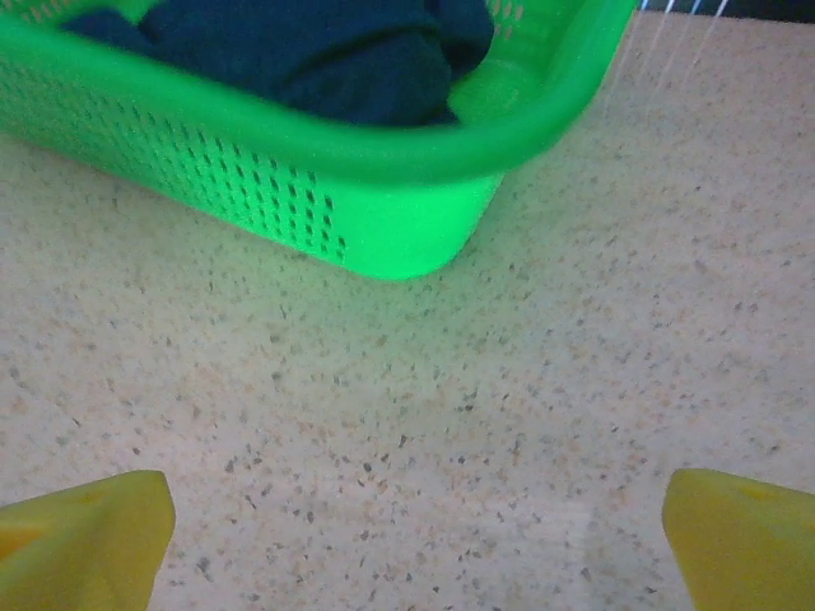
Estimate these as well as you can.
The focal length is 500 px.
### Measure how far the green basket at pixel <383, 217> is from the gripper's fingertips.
9.7cm.

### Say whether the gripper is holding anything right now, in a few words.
No, it's empty.

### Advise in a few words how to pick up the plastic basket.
Grip its rim and keep it level.

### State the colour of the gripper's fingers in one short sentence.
The gripper's fingers are yellow.

